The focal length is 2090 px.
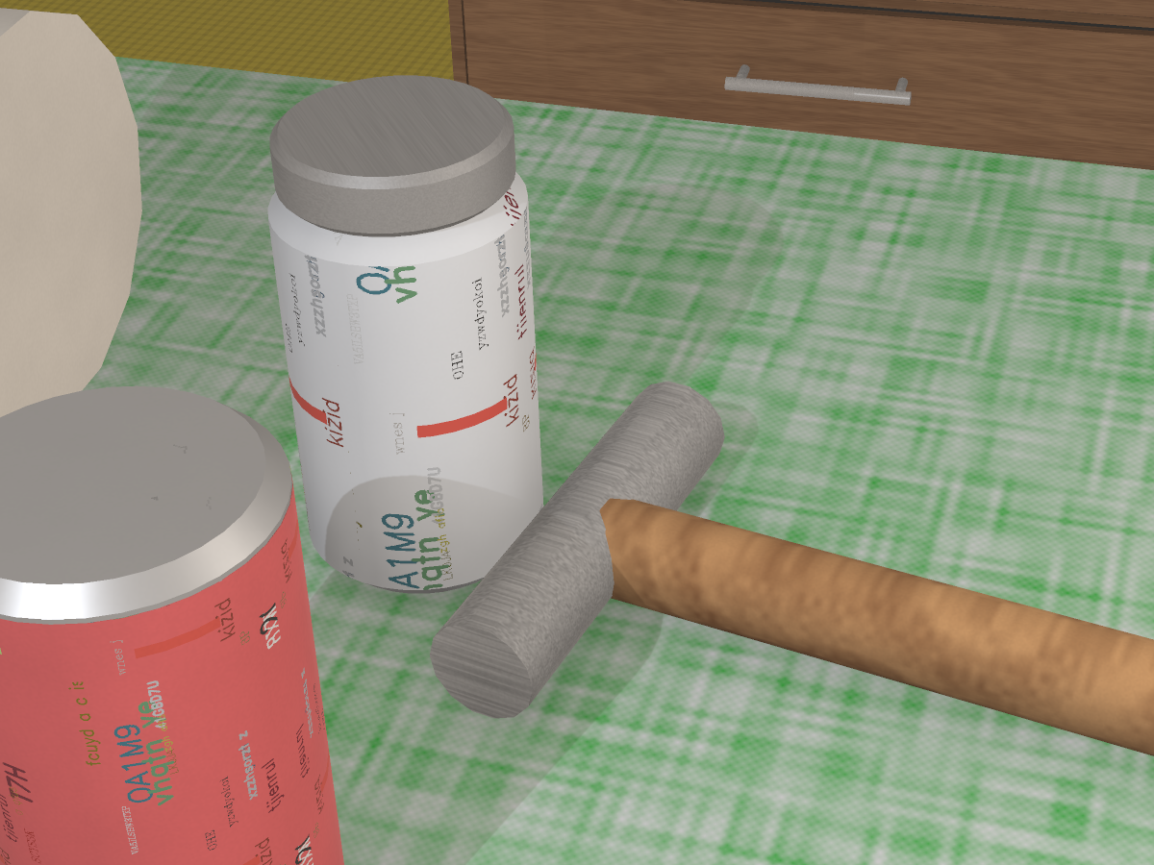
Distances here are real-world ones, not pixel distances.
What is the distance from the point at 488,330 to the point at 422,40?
249.7cm

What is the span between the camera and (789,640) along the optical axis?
490mm

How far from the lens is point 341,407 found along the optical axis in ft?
1.607

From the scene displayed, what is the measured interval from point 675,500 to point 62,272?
0.165 m

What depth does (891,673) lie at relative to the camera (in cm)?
48.1

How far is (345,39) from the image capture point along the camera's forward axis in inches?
115.26

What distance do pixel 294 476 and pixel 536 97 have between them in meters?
1.279

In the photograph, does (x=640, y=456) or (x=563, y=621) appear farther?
(x=640, y=456)

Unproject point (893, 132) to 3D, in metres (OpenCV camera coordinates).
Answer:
(0.264, -0.250, 1.741)

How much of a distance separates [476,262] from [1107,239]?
269 millimetres

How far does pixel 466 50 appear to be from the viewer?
1.802 meters

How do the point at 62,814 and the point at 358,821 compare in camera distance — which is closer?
the point at 62,814

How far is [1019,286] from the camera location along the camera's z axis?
25.13 inches

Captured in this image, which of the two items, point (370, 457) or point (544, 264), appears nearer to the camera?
point (370, 457)

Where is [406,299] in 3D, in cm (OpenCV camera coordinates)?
(-3.8, -3.0, 46.9)

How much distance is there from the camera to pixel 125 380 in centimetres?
61.1

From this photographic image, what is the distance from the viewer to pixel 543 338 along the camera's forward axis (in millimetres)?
622
